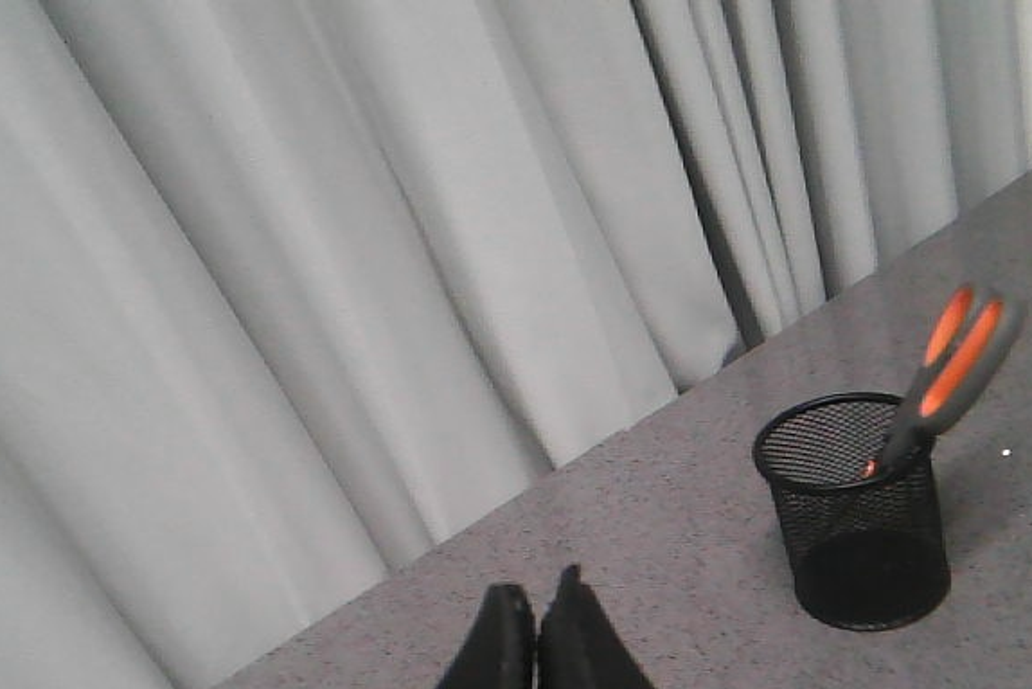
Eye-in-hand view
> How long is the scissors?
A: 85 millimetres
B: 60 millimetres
A
